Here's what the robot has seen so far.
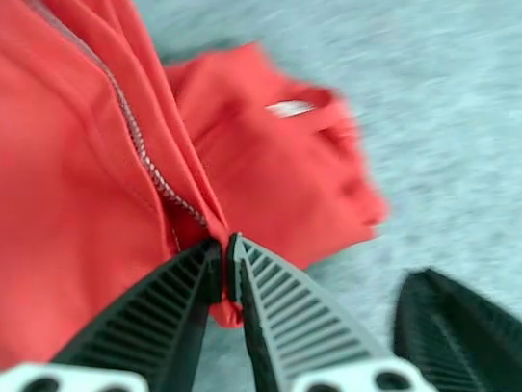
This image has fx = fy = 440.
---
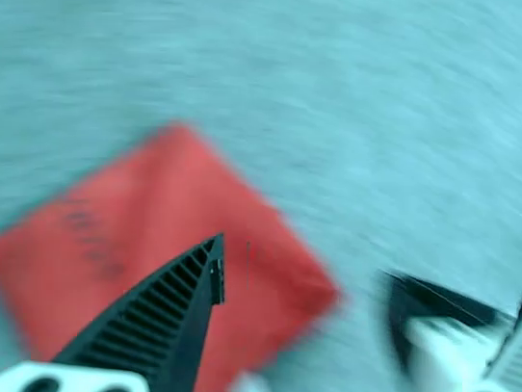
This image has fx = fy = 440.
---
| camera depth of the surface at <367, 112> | 28.8 centimetres |
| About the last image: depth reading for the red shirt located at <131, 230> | 24.1 centimetres |
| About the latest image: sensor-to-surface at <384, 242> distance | 27.6 centimetres |
